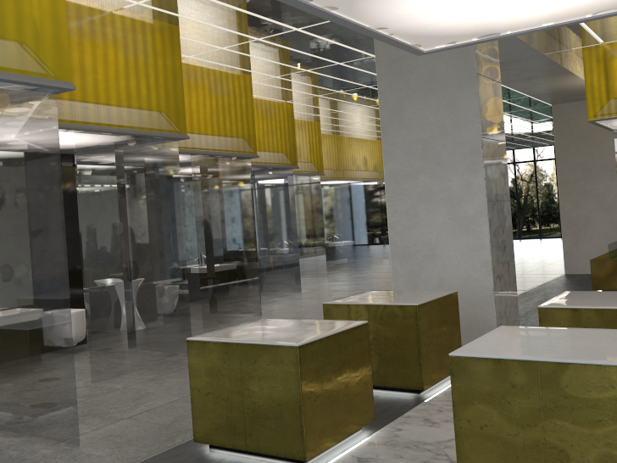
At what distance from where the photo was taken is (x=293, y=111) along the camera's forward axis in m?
22.9

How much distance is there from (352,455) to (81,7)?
761 centimetres

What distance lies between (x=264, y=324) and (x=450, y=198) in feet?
17.1

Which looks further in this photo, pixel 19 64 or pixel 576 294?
pixel 576 294

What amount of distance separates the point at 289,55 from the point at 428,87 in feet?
15.5

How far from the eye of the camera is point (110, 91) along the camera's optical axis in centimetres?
1111

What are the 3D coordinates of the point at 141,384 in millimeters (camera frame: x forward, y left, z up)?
(10464, 2452, -2265)

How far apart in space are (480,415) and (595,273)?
14.4m

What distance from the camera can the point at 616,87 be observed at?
18489mm

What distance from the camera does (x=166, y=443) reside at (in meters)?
7.58

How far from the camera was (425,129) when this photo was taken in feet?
40.6

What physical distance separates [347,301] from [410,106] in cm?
409

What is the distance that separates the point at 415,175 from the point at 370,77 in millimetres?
7954

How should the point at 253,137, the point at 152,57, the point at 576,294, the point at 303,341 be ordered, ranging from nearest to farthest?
the point at 303,341 → the point at 576,294 → the point at 152,57 → the point at 253,137

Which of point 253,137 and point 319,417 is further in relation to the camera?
point 253,137

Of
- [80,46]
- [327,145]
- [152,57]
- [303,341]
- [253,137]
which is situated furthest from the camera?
[327,145]

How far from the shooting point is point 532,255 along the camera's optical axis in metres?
34.5

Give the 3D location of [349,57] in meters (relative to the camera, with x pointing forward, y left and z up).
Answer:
(16.97, -0.90, 3.98)

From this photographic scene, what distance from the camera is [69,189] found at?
14.2m

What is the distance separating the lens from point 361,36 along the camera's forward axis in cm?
1514

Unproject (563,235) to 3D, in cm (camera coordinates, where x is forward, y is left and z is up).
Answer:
(2491, -782, -10)

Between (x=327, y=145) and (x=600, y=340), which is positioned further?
(x=327, y=145)

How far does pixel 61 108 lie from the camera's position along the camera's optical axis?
10.2 meters
